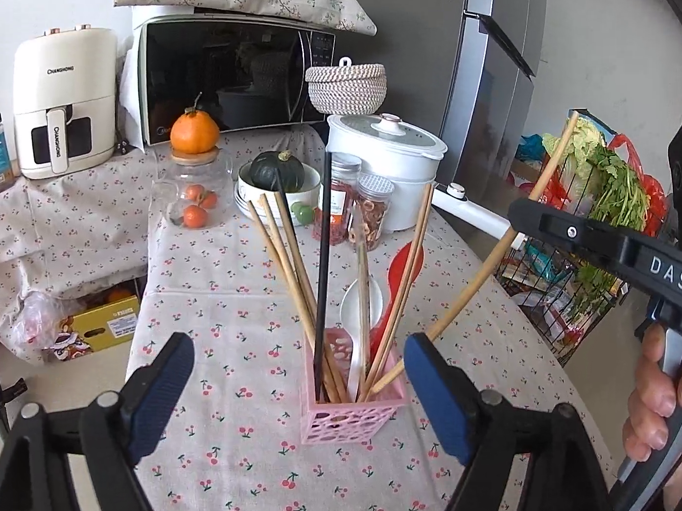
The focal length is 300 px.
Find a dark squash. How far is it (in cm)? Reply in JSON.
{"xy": [268, 168], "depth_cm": 49.7}
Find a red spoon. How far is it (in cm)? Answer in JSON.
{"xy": [399, 263], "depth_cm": 23.7}
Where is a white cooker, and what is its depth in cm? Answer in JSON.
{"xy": [396, 151], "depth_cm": 43.9}
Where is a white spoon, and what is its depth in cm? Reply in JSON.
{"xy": [350, 305], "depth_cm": 23.9}
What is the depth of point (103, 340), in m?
0.590
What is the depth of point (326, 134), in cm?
81.7
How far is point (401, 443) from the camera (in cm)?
25.1
